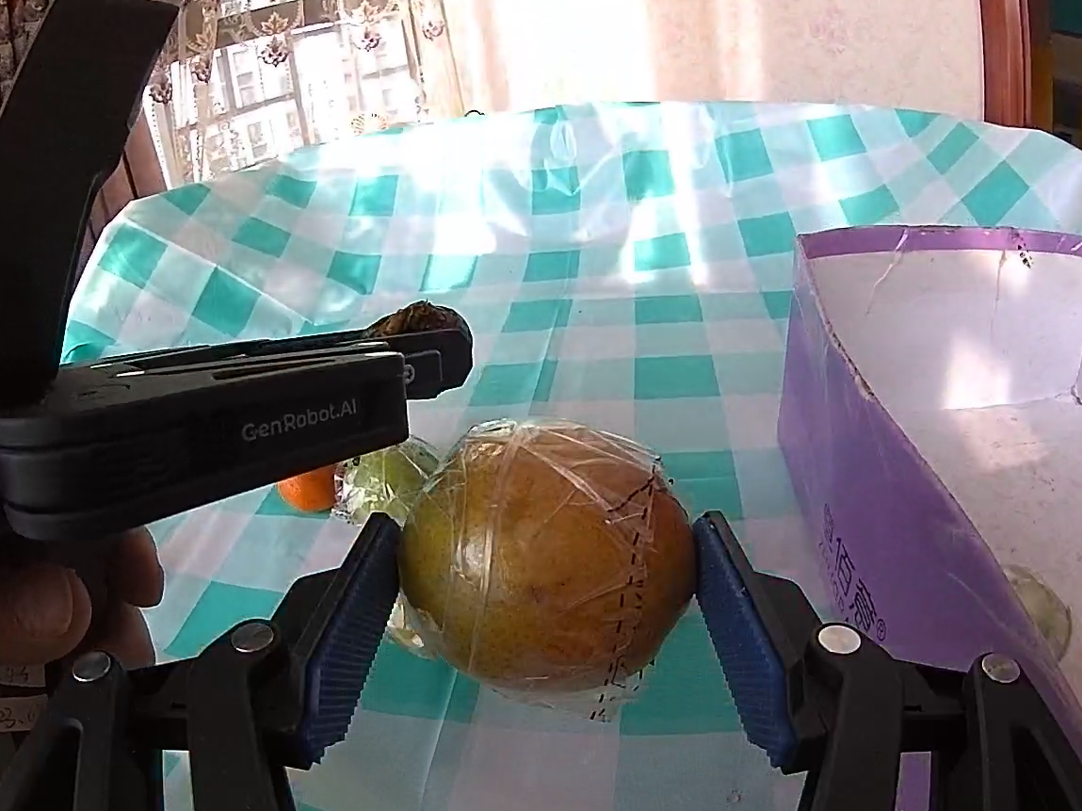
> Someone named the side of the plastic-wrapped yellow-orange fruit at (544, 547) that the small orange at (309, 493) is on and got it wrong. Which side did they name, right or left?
right
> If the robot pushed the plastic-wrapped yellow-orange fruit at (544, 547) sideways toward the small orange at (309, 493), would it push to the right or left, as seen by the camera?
left
